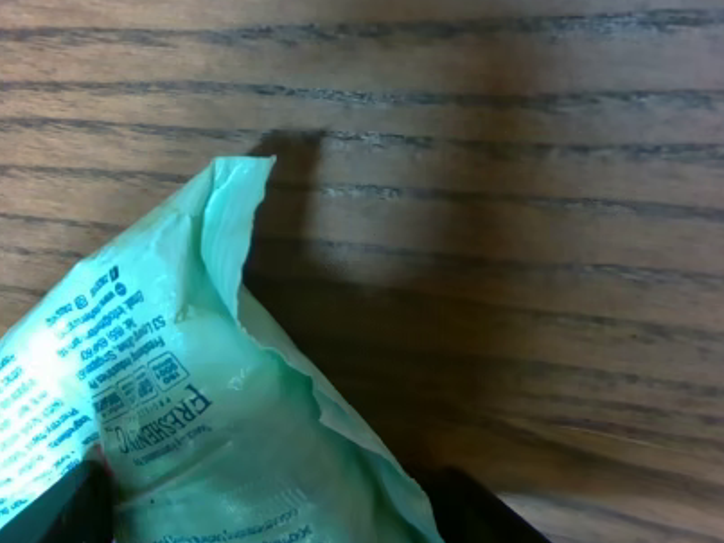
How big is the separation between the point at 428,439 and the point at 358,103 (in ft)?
0.184

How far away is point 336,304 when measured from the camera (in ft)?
0.312

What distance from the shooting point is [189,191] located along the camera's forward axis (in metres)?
0.079

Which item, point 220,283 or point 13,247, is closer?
point 220,283

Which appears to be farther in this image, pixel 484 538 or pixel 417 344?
pixel 417 344

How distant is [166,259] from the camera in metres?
0.077

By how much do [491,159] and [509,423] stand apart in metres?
0.043

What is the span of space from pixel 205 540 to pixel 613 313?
0.069m

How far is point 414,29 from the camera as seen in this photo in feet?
0.271

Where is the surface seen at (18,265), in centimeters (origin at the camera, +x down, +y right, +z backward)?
(-0.1, -6.3, -9.9)

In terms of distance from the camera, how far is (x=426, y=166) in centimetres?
8.7

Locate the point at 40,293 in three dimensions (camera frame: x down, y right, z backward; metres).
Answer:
(0.004, -0.059, -0.101)

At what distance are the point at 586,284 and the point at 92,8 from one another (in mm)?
86

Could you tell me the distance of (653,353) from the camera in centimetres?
9.2

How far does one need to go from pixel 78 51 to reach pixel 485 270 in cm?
7.2

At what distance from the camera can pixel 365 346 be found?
0.096 m

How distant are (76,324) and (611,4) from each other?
8.4cm

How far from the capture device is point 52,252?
3.86 inches

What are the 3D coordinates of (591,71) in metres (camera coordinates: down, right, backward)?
(-0.027, 0.030, -0.082)

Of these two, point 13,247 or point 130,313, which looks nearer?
point 130,313

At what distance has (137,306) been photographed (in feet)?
0.255
